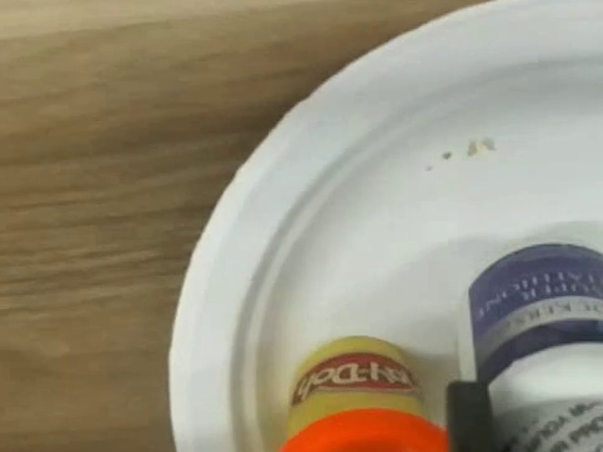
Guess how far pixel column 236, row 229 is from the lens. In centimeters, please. Around 23.2 cm
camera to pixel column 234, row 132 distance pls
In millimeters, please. Around 242 mm
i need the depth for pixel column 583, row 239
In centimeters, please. Around 24.6 cm
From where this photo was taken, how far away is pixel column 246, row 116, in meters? Around 0.240 m
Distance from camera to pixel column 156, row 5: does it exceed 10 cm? Yes
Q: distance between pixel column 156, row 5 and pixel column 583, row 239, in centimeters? Around 12.5 cm
